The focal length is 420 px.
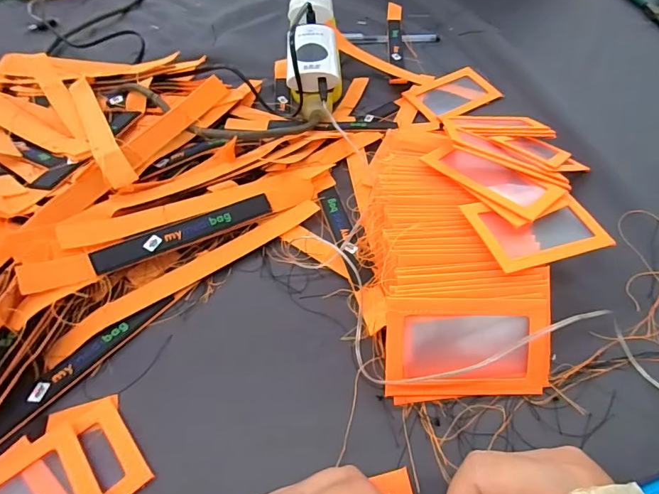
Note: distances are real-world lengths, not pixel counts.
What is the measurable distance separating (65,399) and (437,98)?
445 millimetres

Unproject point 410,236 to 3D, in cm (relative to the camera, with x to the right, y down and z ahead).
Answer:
(5.8, -0.8, 29.4)

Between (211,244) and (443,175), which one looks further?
(211,244)

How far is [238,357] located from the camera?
12.14 inches

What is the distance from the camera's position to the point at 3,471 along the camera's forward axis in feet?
0.883

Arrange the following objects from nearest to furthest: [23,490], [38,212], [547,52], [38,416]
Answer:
[23,490] < [38,416] < [38,212] < [547,52]

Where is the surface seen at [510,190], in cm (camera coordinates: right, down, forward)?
(14.1, -4.4, 31.0)

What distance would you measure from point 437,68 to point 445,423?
43.4cm

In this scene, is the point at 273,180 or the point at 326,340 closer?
the point at 326,340

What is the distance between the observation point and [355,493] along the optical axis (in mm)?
195

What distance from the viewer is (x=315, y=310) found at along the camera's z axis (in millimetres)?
326

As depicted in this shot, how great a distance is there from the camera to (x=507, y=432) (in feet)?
0.835

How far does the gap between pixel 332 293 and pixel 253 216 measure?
10.3cm

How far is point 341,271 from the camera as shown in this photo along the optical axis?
0.341 metres

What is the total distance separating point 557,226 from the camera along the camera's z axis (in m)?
0.300

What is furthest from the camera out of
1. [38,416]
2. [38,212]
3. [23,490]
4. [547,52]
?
[547,52]

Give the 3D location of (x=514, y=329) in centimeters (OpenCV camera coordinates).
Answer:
(12.2, 5.4, 26.4)

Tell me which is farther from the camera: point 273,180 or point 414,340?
point 273,180

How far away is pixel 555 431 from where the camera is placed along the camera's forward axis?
0.251m

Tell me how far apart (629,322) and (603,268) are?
5.3cm

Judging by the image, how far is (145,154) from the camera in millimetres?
398

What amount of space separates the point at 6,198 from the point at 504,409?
381 millimetres

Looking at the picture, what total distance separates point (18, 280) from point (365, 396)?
0.245 meters
